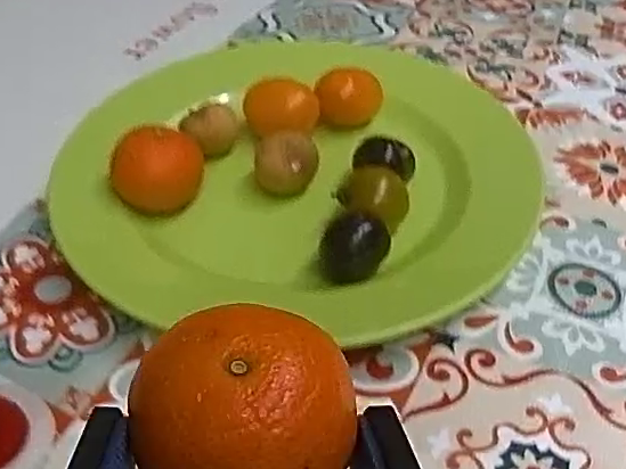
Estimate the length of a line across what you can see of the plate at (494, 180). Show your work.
Real span ≈ 21.7 cm
Edges: (51, 164), (542, 213)
Apparent span = √((542 − 51)² + (213 − 164)²) = 493 px
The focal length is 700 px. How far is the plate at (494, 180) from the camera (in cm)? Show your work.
Distance = focal length × real span ÷ apparent span = 700 × 21.7 ÷ 493 = 30.8 cm
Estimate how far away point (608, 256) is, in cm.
27.6
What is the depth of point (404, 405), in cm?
23.1
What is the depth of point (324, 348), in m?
0.11
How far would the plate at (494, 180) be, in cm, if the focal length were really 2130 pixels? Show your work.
Distance = focal length × real span ÷ apparent span = 2130 × 21.7 ÷ 493 = 93.8 cm
